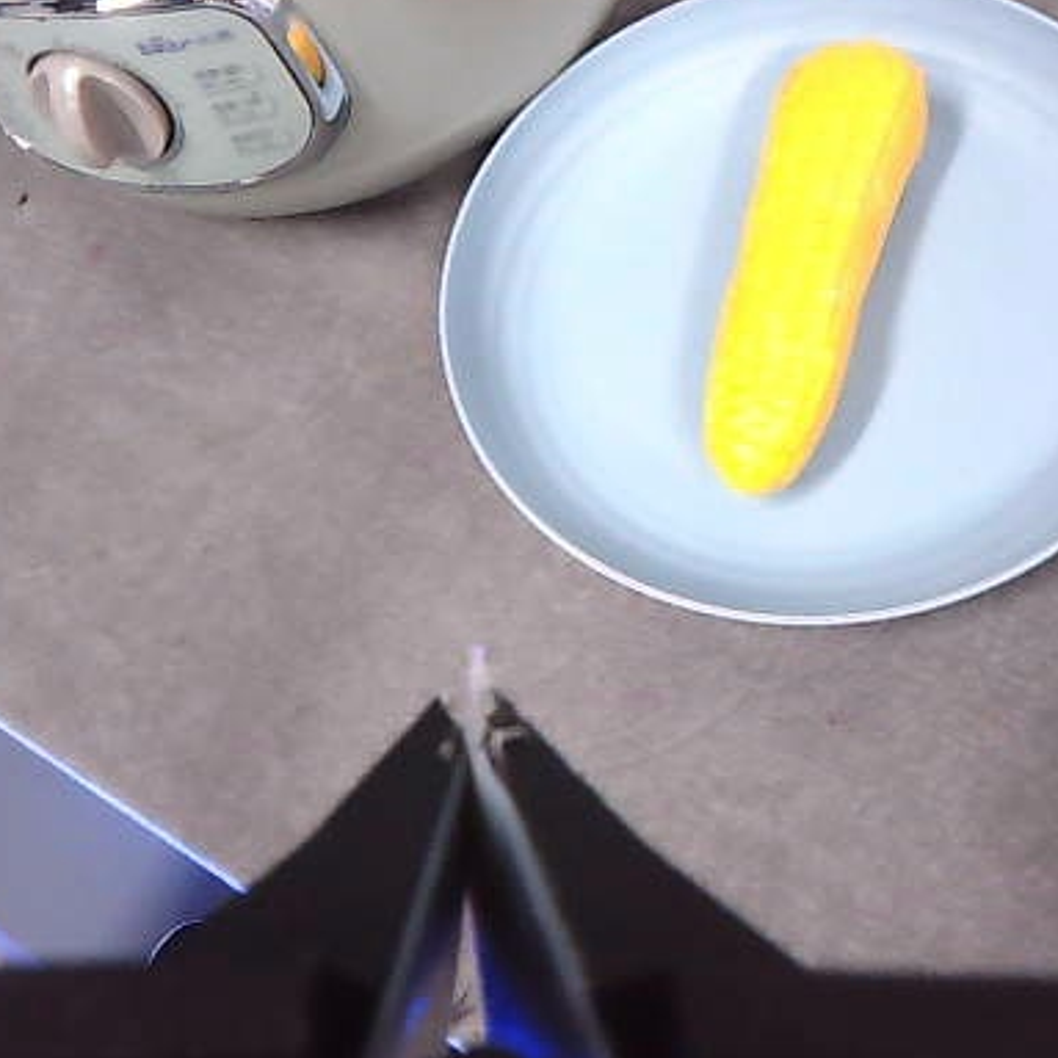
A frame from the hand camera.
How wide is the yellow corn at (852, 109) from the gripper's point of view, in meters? Approximately 0.034 meters.
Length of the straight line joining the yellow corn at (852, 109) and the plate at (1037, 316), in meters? They're about 0.074 meters apart.
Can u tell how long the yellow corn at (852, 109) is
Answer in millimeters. Roughly 130 millimeters at its longest.
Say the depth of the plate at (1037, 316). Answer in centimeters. It's 33.4 centimeters away.
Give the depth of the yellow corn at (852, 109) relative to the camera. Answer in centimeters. Roughly 33.3 centimeters from the viewpoint.
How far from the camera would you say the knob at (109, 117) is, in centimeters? Approximately 34.1 centimeters.
